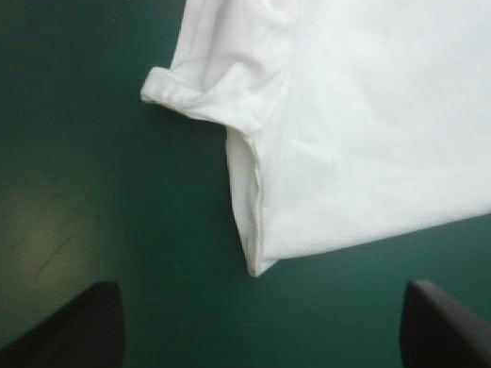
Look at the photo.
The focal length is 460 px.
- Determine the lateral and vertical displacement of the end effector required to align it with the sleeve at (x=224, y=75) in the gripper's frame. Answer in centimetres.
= left by 2.0 / up by 4.2
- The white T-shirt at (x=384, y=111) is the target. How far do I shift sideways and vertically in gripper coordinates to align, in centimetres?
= right by 6.7 / up by 2.2
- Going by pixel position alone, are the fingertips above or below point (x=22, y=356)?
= above
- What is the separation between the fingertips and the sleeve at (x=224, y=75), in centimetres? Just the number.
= 15.9
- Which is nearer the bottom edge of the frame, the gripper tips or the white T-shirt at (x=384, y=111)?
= the gripper tips
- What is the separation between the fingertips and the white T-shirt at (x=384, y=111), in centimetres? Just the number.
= 16.8
